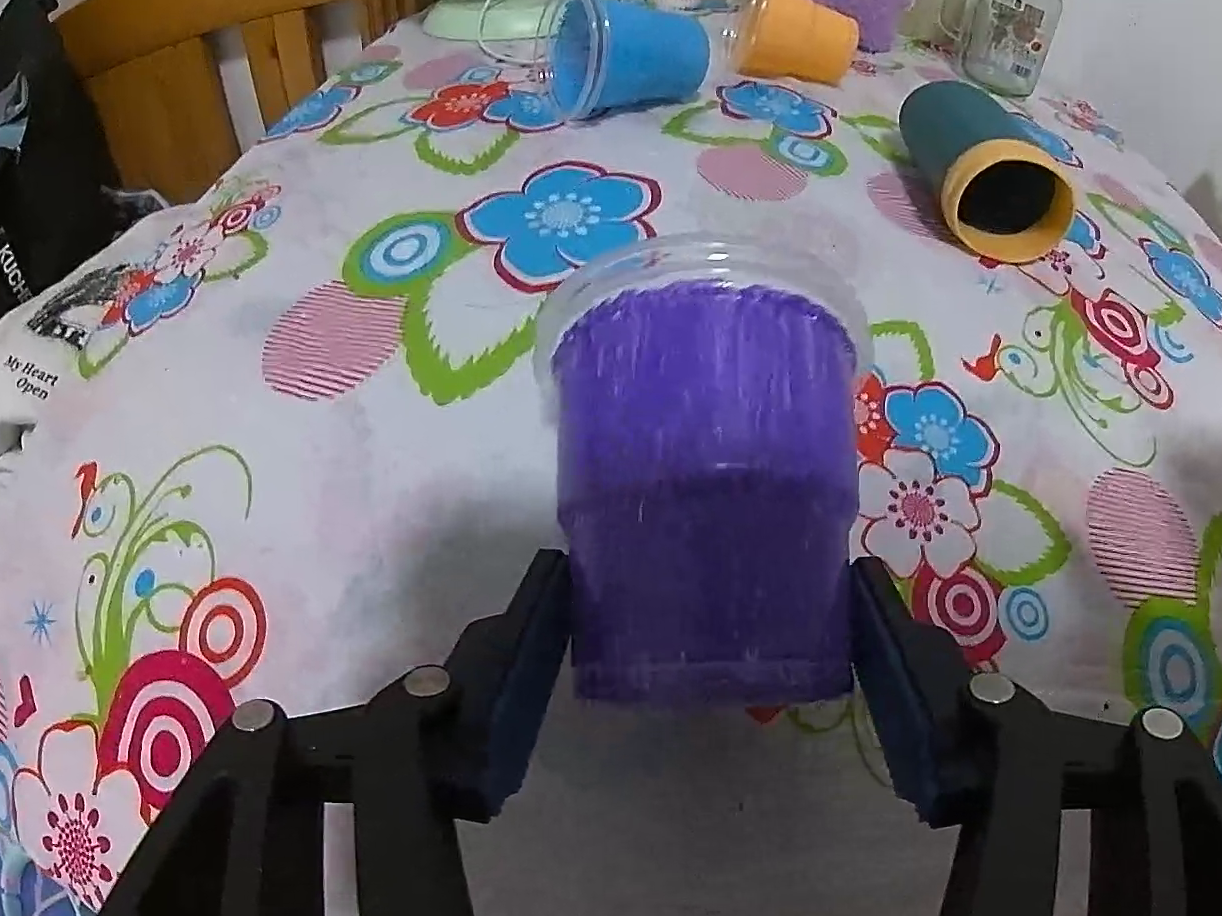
(1) Determine whether the purple cup near <699, 368> is narrower than 3.4 cm. Return JSON.
Solution: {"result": false}
(2) Could you estimate how far the blue cup near <616, 52> is from the camera? Measure in cm. No need to be exact. Return JSON.
Solution: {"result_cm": 27}
